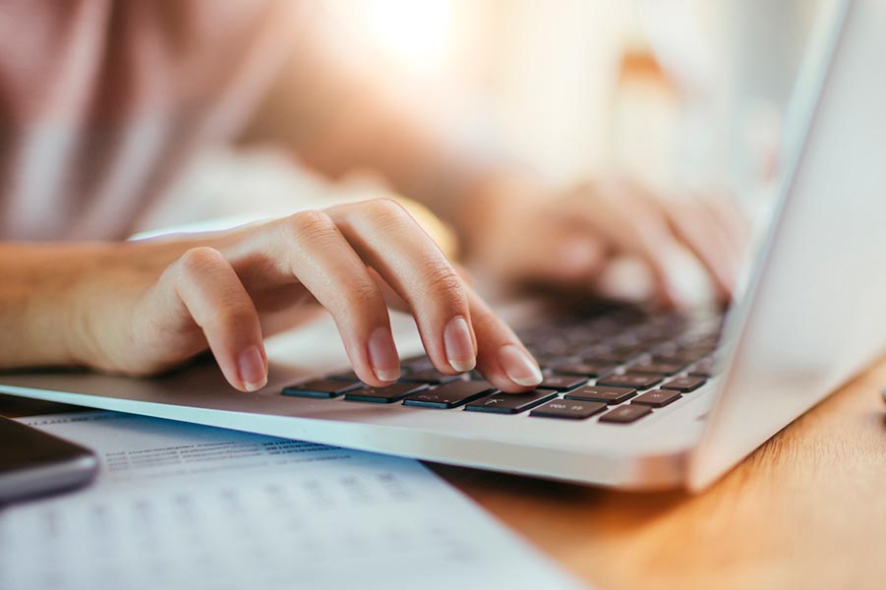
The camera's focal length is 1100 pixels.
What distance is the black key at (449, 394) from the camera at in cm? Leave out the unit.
28.8
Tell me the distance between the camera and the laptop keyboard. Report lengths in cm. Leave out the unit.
32.6
